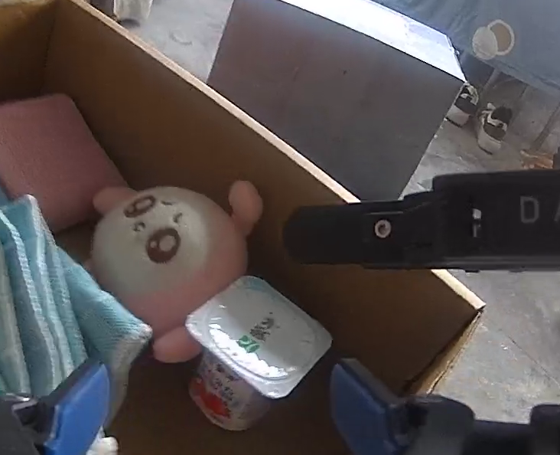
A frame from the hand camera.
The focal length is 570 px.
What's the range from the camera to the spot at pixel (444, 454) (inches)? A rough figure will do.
Around 3 inches
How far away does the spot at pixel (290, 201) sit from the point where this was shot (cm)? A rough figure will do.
Around 33 centimetres
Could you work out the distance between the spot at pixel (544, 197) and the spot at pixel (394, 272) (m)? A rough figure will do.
Around 0.19 metres
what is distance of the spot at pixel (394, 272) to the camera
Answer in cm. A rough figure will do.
Around 31 centimetres
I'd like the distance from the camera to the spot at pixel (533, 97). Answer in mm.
Around 2030 millimetres
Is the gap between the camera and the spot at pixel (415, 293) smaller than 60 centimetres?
Yes
